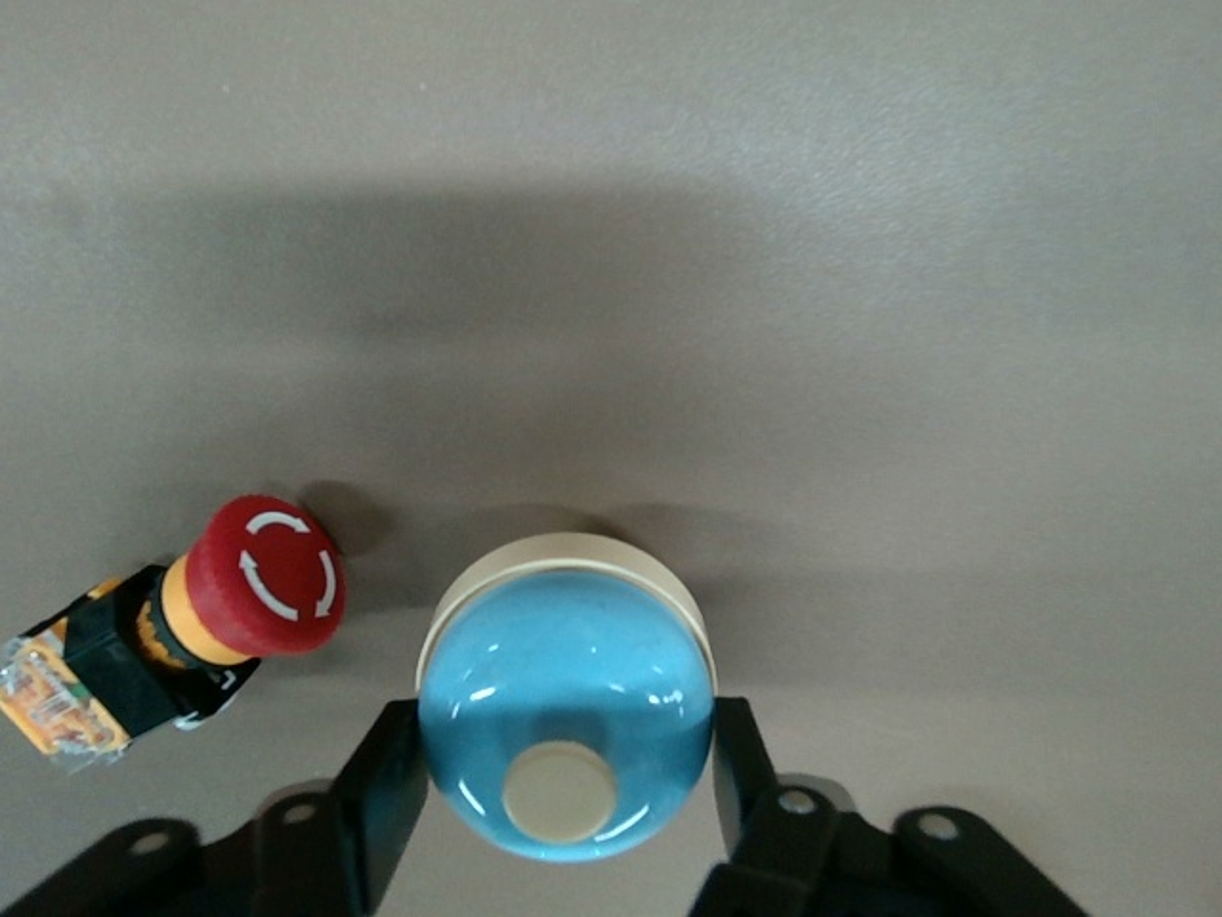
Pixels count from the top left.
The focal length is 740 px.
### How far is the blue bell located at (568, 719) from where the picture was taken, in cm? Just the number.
12.5

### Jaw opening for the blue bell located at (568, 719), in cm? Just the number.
5.6

